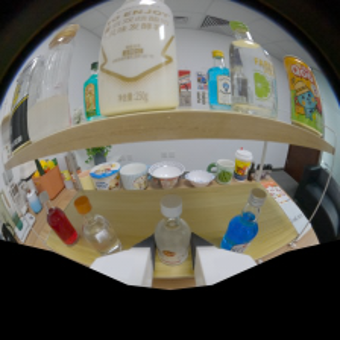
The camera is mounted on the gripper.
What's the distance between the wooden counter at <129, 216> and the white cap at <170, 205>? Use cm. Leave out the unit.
14.8

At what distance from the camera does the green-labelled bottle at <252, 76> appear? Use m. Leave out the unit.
0.053

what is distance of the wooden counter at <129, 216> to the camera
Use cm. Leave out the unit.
22.2

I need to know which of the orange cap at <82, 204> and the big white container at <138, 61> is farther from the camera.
orange cap

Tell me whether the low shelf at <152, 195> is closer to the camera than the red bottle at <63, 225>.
no

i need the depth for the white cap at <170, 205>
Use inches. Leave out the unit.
4.1

